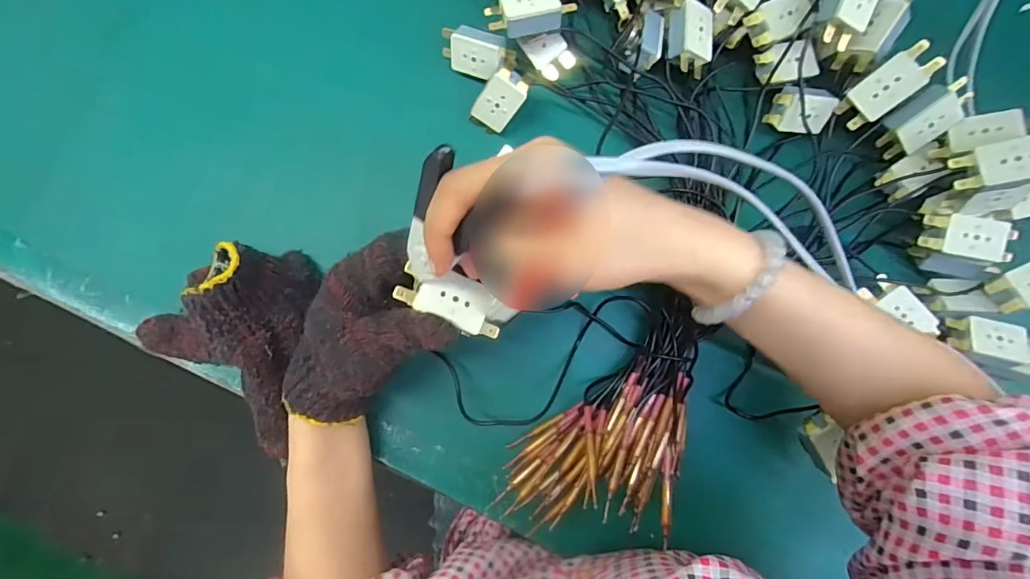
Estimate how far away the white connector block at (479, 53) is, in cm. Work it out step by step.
Opposite edges: (443, 53), (507, 53)
Physical size ~ 4.8 cm
Size in pixels = 507 - 443 = 64 px
Focal length ~ 490 px
Distance from the camera = focal length * physical size / size in pixels = 490 * 4.8 / 64 = 36.8 cm
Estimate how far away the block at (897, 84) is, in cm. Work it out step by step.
Opposite edges: (848, 128), (942, 57)
Physical size ~ 8.2 cm
Size in pixels = sqrt((942 - 848)**2 + (128 - 57)**2) = 118 px
Distance from the camera = focal length * physical size / size in pixels = 490 * 8.2 / 118 = 34.1 cm
